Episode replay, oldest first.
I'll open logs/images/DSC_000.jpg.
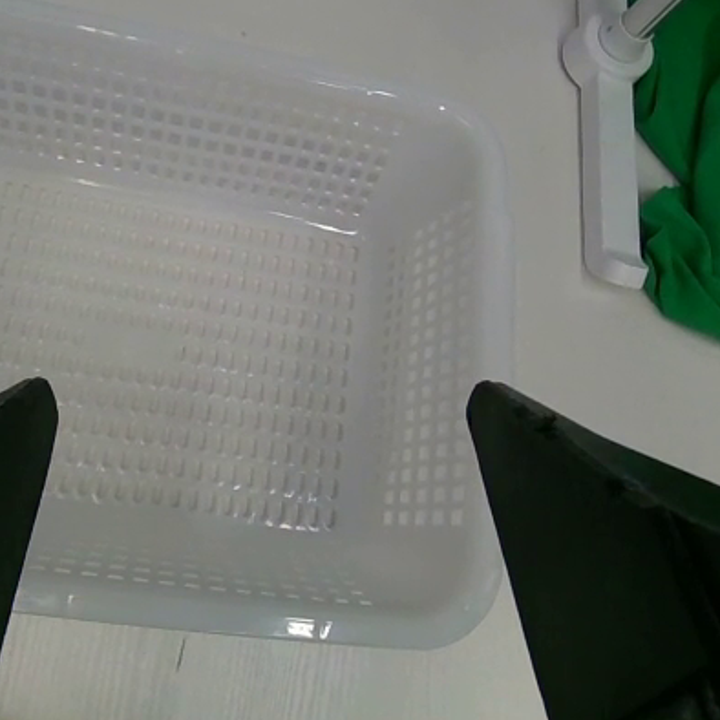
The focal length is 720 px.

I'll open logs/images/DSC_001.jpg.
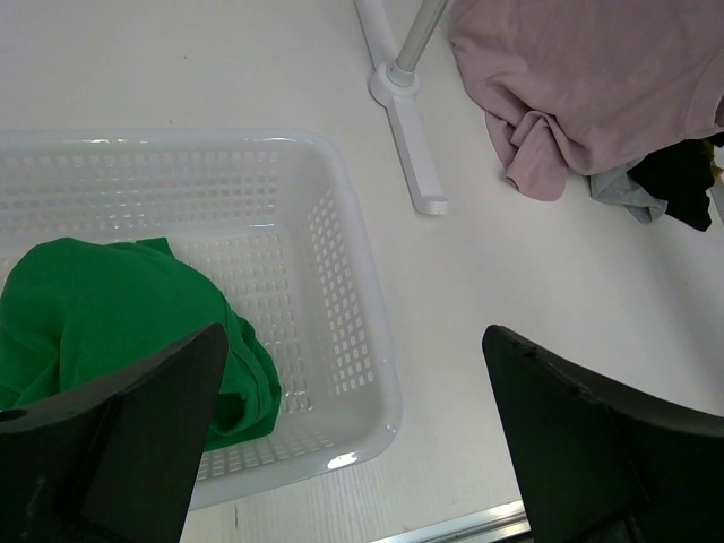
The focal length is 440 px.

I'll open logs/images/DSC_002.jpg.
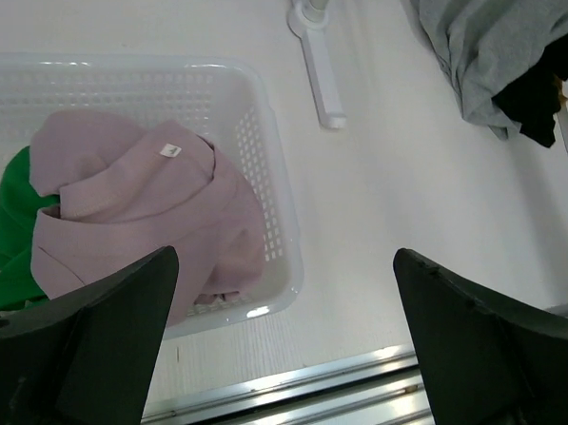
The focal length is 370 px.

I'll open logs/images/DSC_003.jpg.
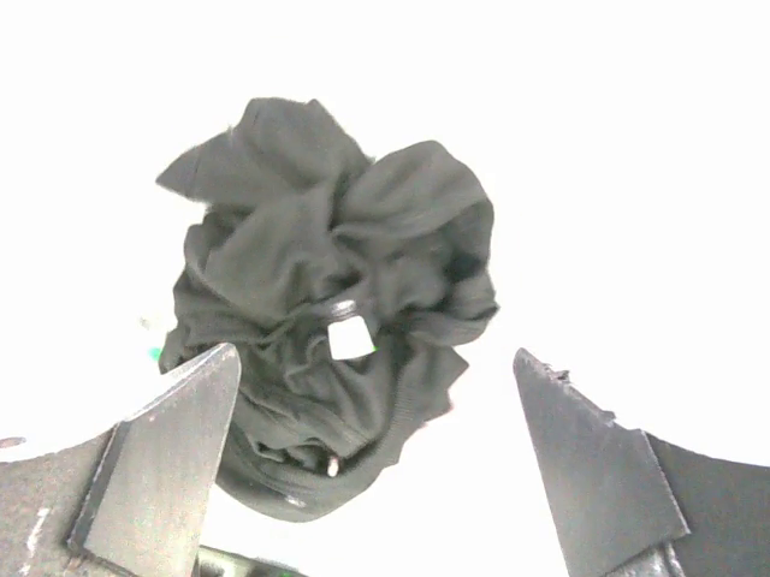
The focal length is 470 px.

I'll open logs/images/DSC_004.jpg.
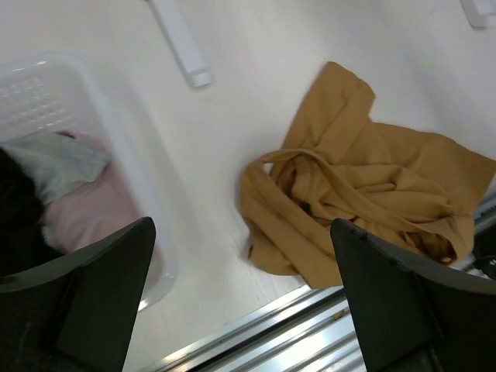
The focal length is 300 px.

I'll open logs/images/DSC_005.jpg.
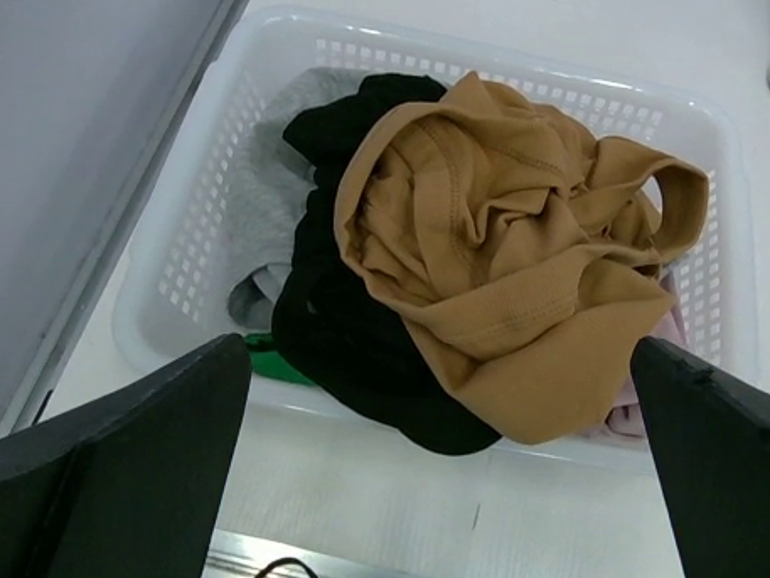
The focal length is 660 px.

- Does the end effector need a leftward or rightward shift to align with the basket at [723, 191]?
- right
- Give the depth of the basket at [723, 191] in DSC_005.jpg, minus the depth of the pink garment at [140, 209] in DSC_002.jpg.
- 13.9 cm
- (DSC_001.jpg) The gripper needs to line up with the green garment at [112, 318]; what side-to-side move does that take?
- left 16.0 cm
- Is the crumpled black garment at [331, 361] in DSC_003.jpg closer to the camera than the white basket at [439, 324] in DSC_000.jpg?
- yes
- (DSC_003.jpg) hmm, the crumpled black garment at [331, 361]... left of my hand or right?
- left
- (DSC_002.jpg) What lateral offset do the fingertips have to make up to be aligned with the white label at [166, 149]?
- left 11.0 cm
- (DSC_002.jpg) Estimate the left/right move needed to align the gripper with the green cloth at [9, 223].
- left 23.8 cm
